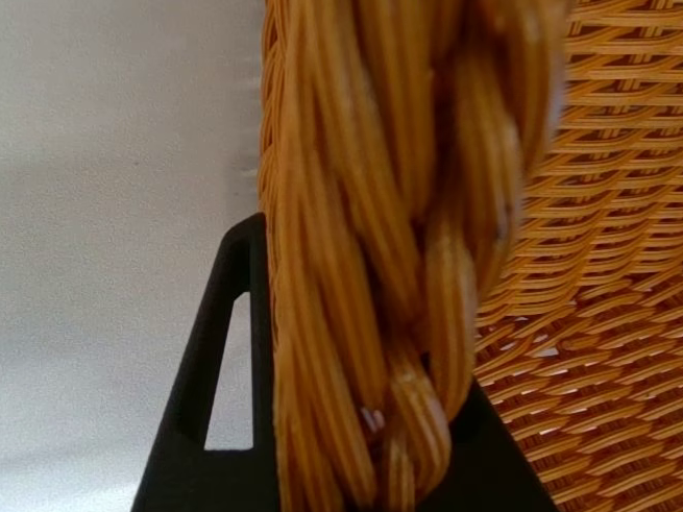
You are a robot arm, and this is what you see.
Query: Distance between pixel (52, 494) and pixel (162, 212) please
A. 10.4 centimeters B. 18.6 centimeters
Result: A
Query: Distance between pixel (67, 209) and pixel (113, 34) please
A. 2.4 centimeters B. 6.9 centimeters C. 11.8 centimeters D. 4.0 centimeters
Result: D
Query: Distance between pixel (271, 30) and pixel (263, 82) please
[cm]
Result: 1.2 centimeters
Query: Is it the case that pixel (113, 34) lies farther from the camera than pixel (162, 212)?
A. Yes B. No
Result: B
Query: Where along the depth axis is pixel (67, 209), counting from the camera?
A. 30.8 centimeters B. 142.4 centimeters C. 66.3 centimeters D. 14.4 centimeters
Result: D
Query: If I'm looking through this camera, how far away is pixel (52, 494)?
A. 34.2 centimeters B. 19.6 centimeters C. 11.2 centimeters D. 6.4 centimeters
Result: B
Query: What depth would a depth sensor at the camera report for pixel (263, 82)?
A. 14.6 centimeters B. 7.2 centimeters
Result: A
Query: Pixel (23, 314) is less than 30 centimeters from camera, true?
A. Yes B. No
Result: A
